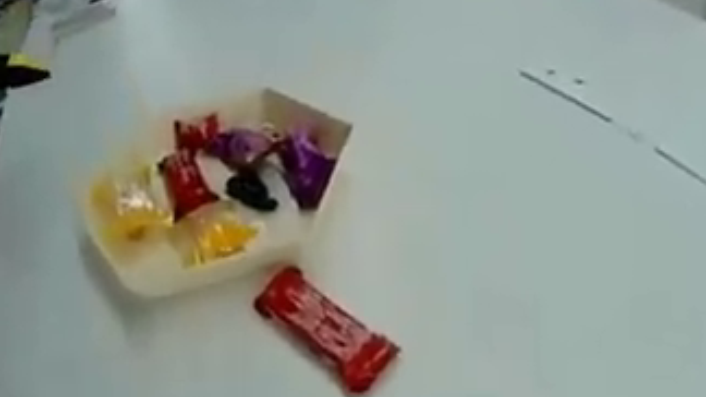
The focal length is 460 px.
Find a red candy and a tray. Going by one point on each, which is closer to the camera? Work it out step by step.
Red candy: pixel (338, 341), depth ≈ 23.3 cm
Tray: pixel (147, 265), depth ≈ 26.6 cm
Comparison: 23.3 < 26.6
Closer: red candy
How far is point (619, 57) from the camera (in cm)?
53.8
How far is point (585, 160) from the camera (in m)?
0.369
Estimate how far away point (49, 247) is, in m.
0.280
